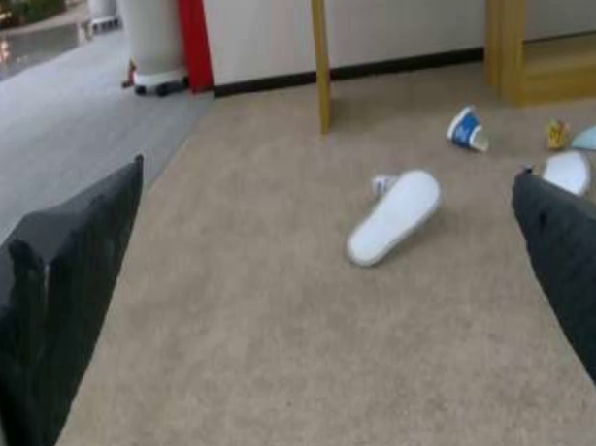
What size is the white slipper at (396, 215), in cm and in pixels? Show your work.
Actual span ≈ 23.5 cm
Edge pixels: (354, 262), (432, 177)
Span in the image = √((432 - 354)² + (262 - 177)²) = 115 px
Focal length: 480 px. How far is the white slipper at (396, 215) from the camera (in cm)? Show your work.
Depth = focal length · actual span / span in the image = 480 · 23.5 / 115 = 98.1 cm
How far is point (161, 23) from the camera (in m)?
2.371
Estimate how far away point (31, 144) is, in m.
2.115
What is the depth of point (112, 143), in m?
1.922
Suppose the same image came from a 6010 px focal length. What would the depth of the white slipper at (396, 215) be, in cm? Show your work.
Depth = focal length · actual span / span in the image = 6010 · 23.5 / 115 = 1228.1 cm
